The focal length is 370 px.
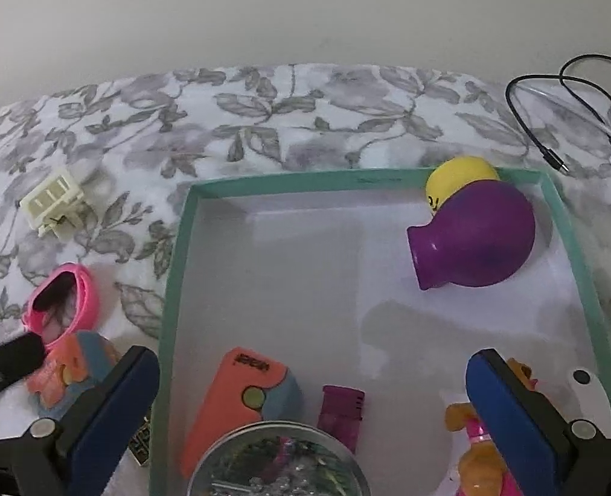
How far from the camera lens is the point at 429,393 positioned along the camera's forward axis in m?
0.167

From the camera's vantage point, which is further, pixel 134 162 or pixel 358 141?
pixel 134 162

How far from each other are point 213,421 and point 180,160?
188mm

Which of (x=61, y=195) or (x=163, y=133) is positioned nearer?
(x=61, y=195)

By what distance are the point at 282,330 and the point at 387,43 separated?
0.293 metres

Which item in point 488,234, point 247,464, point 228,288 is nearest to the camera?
point 247,464

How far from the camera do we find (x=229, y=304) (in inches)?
7.89

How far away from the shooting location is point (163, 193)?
0.814 ft

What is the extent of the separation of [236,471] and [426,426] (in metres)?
0.094

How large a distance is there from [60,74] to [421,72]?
43.3 cm

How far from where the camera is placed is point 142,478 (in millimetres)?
154

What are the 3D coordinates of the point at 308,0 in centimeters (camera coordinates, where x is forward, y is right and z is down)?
(29.6, 0.2, -23.4)

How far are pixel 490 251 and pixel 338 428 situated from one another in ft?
0.354

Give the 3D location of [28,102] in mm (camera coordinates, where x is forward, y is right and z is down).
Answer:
(361, -366, -189)

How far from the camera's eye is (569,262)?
7.01 inches

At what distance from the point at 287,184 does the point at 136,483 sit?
0.191 meters

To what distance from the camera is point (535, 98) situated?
280 millimetres

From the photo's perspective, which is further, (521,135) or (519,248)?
(521,135)

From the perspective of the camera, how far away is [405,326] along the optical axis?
186mm

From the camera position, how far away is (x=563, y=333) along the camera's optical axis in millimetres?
173

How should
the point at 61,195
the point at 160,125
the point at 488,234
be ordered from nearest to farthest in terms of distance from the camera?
the point at 488,234 → the point at 61,195 → the point at 160,125

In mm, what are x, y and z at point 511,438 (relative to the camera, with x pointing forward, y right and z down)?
(74, 51, 48)

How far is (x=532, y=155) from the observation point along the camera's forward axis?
244mm
